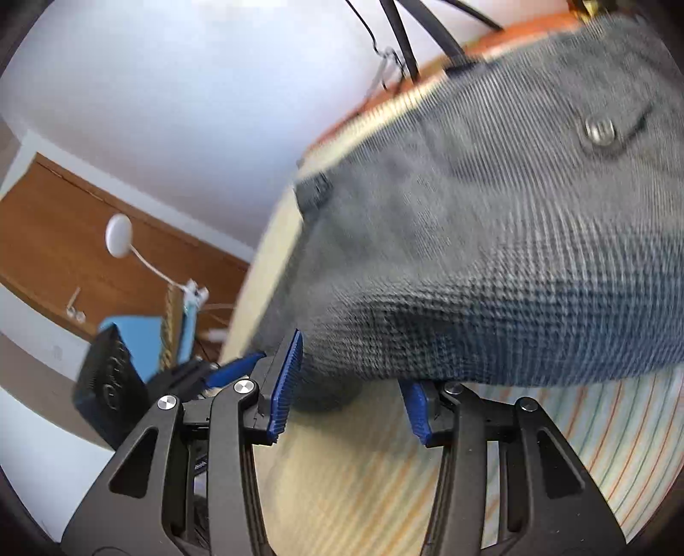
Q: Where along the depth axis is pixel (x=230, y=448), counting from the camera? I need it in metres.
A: 0.053 m
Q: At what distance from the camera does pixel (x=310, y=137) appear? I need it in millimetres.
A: 524 mm
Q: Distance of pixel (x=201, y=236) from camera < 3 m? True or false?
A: True
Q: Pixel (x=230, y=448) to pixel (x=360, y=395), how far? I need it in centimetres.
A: 10.8 cm
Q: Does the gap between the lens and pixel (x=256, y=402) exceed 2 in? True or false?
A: True
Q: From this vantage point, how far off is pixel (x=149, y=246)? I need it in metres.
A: 1.235 m
